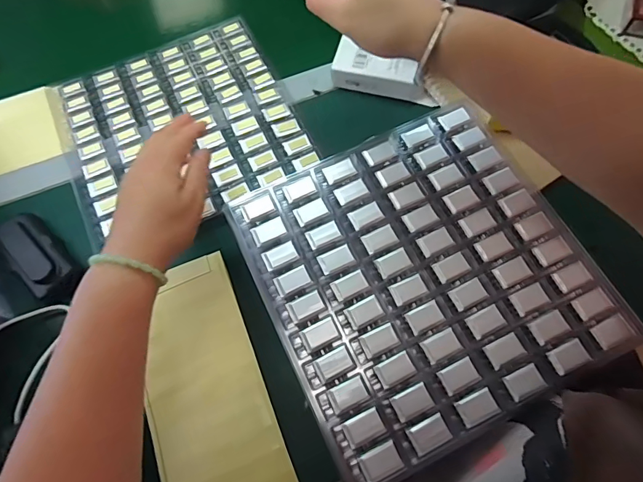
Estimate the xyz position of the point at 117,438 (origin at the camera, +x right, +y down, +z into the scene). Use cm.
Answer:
(-14.5, 14.0, 30.5)

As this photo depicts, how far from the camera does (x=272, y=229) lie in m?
0.389

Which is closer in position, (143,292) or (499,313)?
(143,292)

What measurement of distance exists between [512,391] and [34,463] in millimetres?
334

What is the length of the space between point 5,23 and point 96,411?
0.579 meters

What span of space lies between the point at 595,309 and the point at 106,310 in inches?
14.99

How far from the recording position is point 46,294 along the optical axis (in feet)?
1.391

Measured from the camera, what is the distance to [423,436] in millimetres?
317

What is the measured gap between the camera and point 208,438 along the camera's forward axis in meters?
0.376

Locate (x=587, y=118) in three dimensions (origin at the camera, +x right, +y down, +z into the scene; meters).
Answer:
(0.190, -0.087, 0.296)

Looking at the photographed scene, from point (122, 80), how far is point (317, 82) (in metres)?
0.243

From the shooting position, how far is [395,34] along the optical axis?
0.304m

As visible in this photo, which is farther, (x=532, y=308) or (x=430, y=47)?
(x=532, y=308)

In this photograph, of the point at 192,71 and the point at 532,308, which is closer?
the point at 532,308

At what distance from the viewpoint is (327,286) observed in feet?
1.200

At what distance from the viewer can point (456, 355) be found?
33.7 centimetres

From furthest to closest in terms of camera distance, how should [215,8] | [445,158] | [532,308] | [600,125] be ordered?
1. [215,8]
2. [445,158]
3. [532,308]
4. [600,125]

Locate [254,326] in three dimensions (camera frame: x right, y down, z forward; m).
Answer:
(-0.065, 0.083, 0.416)

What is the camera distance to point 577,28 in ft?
1.489

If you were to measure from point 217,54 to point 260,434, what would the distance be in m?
0.450

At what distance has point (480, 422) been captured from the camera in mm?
317

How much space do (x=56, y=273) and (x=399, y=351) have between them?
0.344 metres

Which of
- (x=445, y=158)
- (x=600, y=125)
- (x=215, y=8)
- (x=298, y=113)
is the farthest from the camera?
(x=215, y=8)
